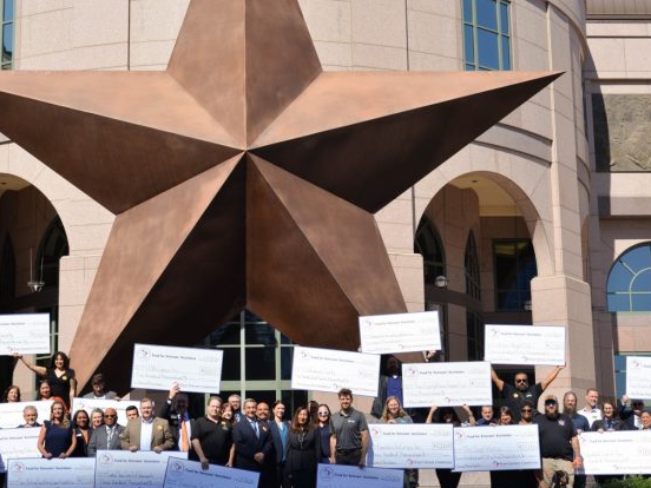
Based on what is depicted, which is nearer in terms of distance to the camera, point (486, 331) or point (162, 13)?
point (486, 331)

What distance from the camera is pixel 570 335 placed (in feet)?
97.1

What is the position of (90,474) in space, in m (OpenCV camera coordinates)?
(-2.78, 2.72, 13.28)

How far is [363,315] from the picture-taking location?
1509cm

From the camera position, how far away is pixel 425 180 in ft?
92.3

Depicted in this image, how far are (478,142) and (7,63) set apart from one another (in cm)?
1205

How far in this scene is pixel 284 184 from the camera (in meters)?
14.9

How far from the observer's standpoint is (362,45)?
27646 millimetres

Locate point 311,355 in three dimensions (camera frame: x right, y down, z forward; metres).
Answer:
(-0.18, 1.44, 14.58)

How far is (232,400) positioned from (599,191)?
81.1 ft

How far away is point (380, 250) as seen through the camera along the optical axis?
52.1 feet

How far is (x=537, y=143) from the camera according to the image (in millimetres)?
30429

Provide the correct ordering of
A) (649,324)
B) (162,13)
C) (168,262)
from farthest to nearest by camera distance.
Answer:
(649,324), (162,13), (168,262)

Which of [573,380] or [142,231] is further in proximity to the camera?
[573,380]

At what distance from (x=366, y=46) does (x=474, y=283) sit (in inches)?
386

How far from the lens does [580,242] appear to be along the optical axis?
3161cm

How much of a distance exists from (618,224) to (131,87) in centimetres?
2494

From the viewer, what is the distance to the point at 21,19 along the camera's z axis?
92.6 ft

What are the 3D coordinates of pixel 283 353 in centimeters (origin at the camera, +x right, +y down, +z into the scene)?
(-102, 266, 2752)

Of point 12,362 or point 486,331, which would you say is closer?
point 486,331

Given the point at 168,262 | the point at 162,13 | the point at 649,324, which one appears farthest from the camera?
the point at 649,324

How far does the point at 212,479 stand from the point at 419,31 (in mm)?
17633

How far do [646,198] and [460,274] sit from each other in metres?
8.04
